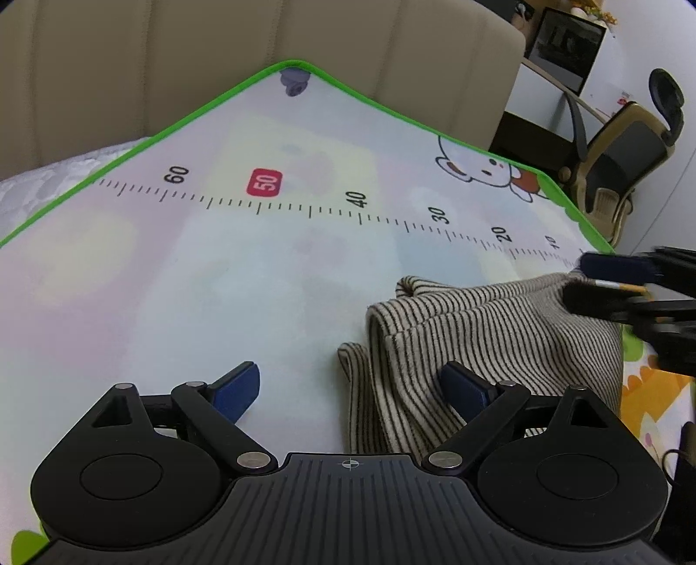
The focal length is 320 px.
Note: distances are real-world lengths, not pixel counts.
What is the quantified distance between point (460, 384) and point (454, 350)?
33 mm

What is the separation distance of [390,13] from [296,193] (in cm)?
36.4

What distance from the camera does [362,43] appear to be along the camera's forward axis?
1.323 ft

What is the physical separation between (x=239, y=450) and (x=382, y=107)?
54.3 cm

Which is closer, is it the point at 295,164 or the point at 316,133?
the point at 295,164

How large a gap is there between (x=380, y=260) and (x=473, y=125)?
513 mm

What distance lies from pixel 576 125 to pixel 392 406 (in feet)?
3.266

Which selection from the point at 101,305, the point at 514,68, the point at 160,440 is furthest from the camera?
the point at 514,68

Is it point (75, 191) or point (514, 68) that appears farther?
point (514, 68)

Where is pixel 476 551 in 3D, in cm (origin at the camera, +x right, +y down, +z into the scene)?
(2.1, 4.2, 3.7)

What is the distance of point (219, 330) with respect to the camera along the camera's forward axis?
20.3cm

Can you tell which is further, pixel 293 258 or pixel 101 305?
pixel 293 258

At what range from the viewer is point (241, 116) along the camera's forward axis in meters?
0.374

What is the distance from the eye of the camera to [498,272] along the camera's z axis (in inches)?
12.87

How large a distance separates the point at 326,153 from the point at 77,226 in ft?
1.024

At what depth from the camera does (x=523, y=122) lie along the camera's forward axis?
74.0 centimetres

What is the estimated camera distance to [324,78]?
42.3 centimetres

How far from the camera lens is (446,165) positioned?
49.3 centimetres

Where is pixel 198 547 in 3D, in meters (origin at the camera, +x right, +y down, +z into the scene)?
(-0.024, 0.042, 0.036)

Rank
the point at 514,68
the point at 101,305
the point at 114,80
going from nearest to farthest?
1. the point at 101,305
2. the point at 114,80
3. the point at 514,68

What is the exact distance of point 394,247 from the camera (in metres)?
0.307

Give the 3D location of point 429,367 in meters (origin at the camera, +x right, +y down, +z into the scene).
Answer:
(0.038, 0.036, 0.148)

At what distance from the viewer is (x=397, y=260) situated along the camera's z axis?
29.4cm
